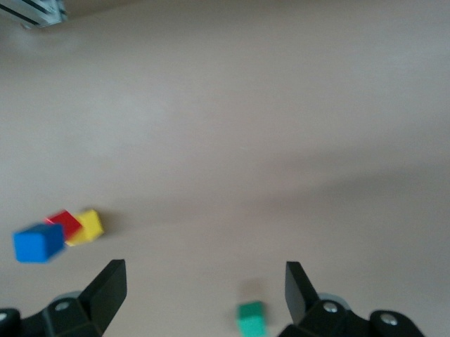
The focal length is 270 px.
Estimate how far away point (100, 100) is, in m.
0.53
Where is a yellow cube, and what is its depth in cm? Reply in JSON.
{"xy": [91, 229], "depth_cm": 53.5}
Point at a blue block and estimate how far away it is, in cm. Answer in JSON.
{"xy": [39, 241], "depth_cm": 41.9}
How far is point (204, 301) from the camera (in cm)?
58.7
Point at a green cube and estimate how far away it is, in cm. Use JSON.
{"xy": [250, 312], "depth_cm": 55.0}
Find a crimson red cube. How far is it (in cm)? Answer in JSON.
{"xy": [63, 217], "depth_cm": 49.6}
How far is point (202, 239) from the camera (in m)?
0.56
